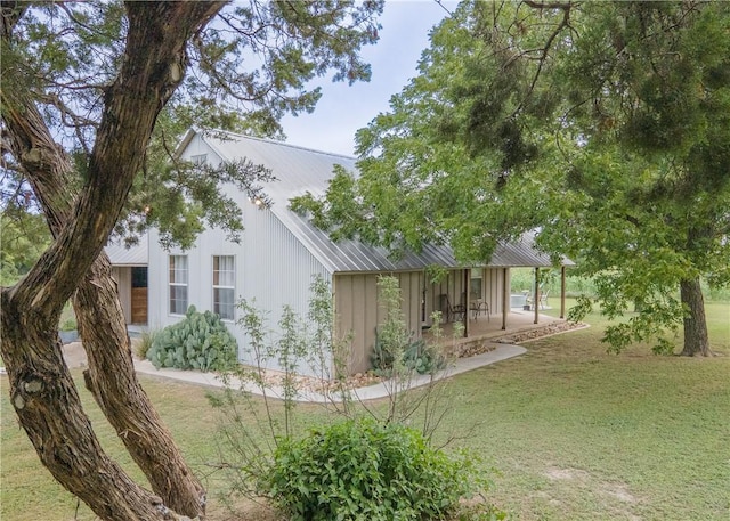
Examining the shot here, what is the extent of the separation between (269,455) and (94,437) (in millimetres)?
1658

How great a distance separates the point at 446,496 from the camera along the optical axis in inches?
147

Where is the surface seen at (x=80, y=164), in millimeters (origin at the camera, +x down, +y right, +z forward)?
(-432, -1282, 2238)

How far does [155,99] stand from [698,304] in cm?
1186

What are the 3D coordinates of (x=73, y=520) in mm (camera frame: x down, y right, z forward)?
(2126, -2383, 4062)

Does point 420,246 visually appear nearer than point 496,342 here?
Yes

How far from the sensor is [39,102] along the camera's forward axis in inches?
123

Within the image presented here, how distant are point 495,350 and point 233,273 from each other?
636cm

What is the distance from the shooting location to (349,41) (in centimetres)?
407

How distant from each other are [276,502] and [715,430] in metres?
5.68

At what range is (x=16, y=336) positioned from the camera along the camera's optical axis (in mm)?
2375

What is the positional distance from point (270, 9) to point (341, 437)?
3.42 meters

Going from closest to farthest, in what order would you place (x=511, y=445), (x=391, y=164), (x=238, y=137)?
(x=511, y=445) < (x=391, y=164) < (x=238, y=137)

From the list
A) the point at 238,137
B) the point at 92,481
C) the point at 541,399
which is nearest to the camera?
the point at 92,481

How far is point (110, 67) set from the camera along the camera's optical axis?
360 centimetres

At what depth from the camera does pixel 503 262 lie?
1365 cm

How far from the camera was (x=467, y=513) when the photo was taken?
3852 mm

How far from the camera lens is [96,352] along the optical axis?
3.43 meters

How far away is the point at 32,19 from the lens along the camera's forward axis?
126 inches

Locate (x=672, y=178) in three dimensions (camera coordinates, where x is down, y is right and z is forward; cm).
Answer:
(-77, 286, 463)

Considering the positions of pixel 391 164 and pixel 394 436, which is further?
pixel 391 164

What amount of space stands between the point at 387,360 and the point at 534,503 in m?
5.49
